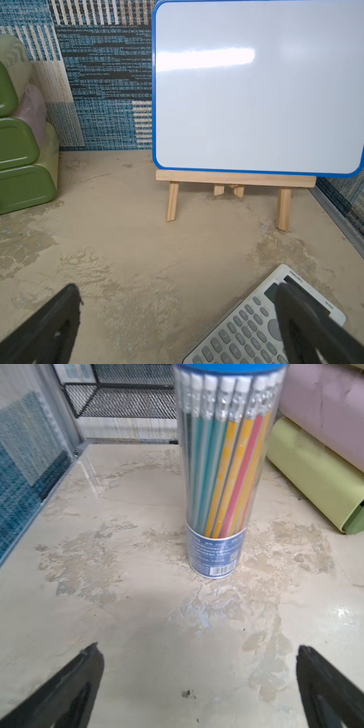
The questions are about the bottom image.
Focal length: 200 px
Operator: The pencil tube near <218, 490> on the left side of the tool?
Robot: No.
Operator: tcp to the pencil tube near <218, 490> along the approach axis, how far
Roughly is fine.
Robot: 9 cm from the fingertips.
